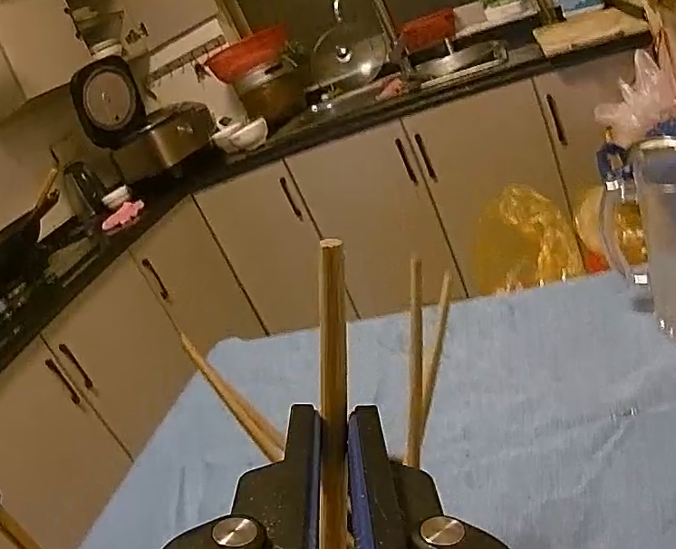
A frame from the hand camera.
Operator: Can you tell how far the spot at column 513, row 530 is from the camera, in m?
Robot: 0.35 m.
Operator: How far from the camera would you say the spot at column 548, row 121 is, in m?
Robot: 1.32 m.
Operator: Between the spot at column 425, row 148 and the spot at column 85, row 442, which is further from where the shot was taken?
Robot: The spot at column 425, row 148.
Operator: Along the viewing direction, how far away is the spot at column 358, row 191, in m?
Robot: 1.58 m.
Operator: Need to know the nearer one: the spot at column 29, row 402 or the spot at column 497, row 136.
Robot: The spot at column 29, row 402.
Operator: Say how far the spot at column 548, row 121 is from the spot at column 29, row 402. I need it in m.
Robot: 1.41 m.
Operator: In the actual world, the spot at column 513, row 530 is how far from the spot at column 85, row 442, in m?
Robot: 1.10 m.
